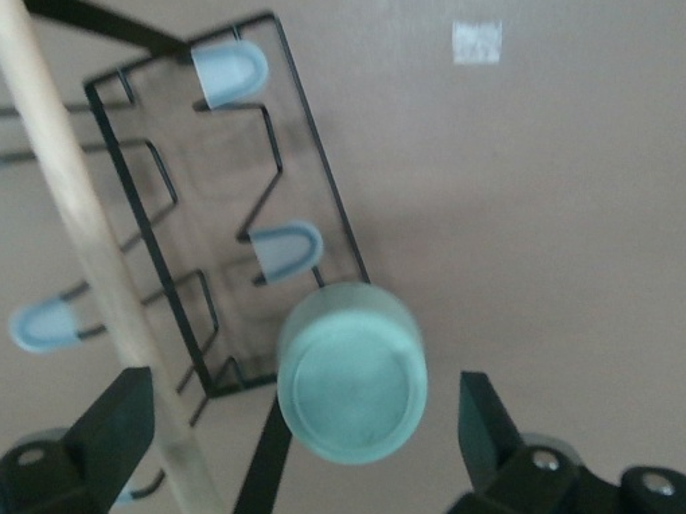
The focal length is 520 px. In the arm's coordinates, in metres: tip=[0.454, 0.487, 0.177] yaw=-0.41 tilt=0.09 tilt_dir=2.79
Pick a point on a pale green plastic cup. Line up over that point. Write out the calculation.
Pale green plastic cup: pixel (354, 372)
Going straight down, the gripper lands at: (324, 336)
Gap right in the image ≈ 0.012 m
Gap up in the image ≈ -0.015 m
Image right, in the arm's axes = (cos(yaw), sin(yaw)) = (cos(-0.41), sin(-0.41)) = (0.917, -0.399)
Image up, in the arm's axes = (-sin(yaw), cos(yaw)) = (0.399, 0.917)
Move = gap right * image right + gap up * image up = 0.012 * (0.917, -0.399) + (-0.015) * (0.399, 0.917) = (0.005, -0.019) m
Target = tip + move = (0.454, 0.487) + (0.005, -0.019) = (0.459, 0.468) m
Distance to move = sqrt(0.005^2 + (-0.019)^2) = 0.01965 m
Already lined up (within 0.02 m)? 0.01965 < 0.02, so yes
